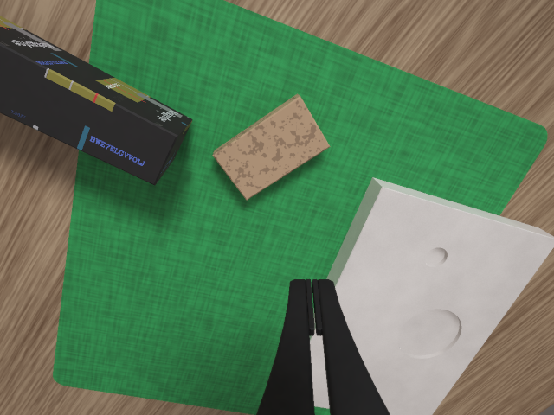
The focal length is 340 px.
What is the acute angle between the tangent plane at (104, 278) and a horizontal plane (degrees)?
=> 0 deg
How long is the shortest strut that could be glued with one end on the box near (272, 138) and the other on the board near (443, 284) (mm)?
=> 41 mm
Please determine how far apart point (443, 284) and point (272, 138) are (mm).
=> 164 mm
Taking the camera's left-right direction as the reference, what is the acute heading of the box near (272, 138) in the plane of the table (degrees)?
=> 33 deg
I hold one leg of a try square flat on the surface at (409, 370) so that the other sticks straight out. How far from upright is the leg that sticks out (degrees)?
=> 0 deg
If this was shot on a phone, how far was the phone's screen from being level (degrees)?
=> 24 deg
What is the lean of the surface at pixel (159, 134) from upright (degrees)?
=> 89 deg
